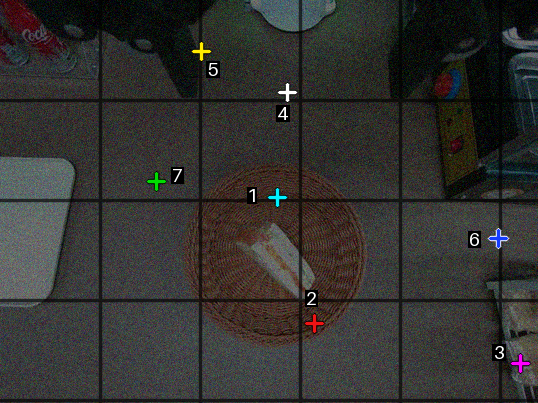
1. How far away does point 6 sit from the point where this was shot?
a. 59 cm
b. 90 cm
a
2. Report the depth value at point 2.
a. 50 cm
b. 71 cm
a
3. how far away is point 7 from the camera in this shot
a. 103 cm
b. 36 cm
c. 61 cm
c
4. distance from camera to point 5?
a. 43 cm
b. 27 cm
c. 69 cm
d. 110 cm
c
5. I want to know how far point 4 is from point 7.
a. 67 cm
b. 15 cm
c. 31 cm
c
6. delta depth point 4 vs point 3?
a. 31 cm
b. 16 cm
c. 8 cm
b
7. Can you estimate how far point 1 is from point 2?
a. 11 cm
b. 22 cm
b
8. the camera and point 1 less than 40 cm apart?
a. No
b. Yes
a
